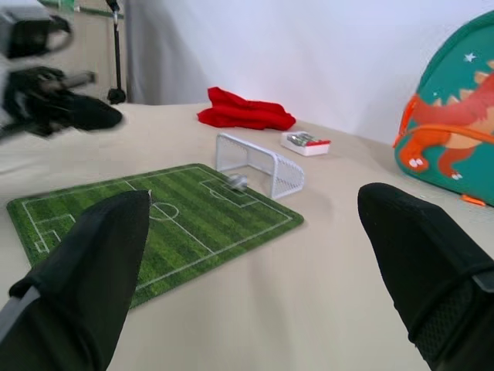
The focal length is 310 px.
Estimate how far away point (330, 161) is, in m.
0.53
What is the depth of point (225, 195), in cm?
35.6
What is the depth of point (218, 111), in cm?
69.1
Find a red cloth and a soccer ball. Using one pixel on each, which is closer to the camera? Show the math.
Red cloth: pixel (230, 111), depth ≈ 69.6 cm
Soccer ball: pixel (237, 181), depth ≈ 38.3 cm
Depths: 38.3 < 69.6
Closer to the camera: soccer ball
